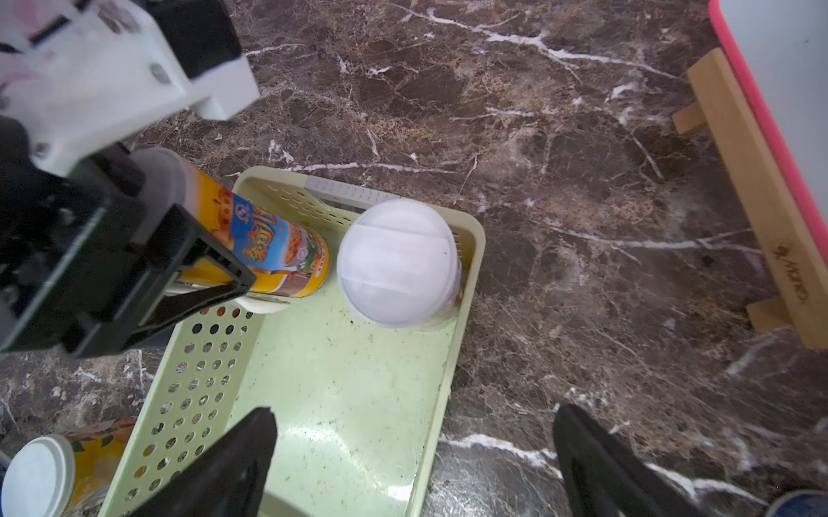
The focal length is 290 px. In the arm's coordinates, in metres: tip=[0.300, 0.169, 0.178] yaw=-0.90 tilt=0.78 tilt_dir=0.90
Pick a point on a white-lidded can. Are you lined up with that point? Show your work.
White-lidded can: pixel (398, 263)
Going straight down, the gripper lands at: (441, 393)
Offset right in the picture ≈ -0.017 m
Offset up in the picture ≈ 0.064 m
Picture right, in the arm's axes = (cos(yaw), sin(yaw)) = (cos(-0.90), sin(-0.90)) = (0.622, -0.783)
Picture up, in the arm's axes = (-sin(yaw), cos(yaw)) = (0.783, 0.622)
Move = offset right × picture right + offset up × picture up = -0.017 × (0.622, -0.783) + 0.064 × (0.783, 0.622) = (0.040, 0.053) m
Target = tip + move = (0.300, 0.169) + (0.040, 0.053) = (0.340, 0.222) m
Length of the move = √(0.040² + 0.053²) = 0.066 m
Lined up (within 0.02 m)? 0.066 ≥ 0.02, so no
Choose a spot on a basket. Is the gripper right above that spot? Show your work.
Basket: pixel (352, 383)
Going straight down, the gripper lands at: (441, 393)
Offset right in the picture ≈ -0.092 m
Offset up in the picture ≈ -0.005 m, after correcting for the viewing angle (in raw pixels, the point is above the landing spot)
Picture right, in the arm's axes = (cos(yaw), sin(yaw)) = (cos(-0.90), sin(-0.90)) = (0.622, -0.783)
Picture up, in the arm's axes = (-sin(yaw), cos(yaw)) = (0.783, 0.622)
Move = offset right × picture right + offset up × picture up = -0.092 × (0.622, -0.783) + (-0.005) × (0.783, 0.622) = (-0.061, 0.069) m
Target = tip + move = (0.300, 0.169) + (-0.061, 0.069) = (0.239, 0.238) m
Length of the move = √((-0.061)² + 0.069²) = 0.092 m
Lined up (within 0.02 m)? 0.092 ≥ 0.02, so no
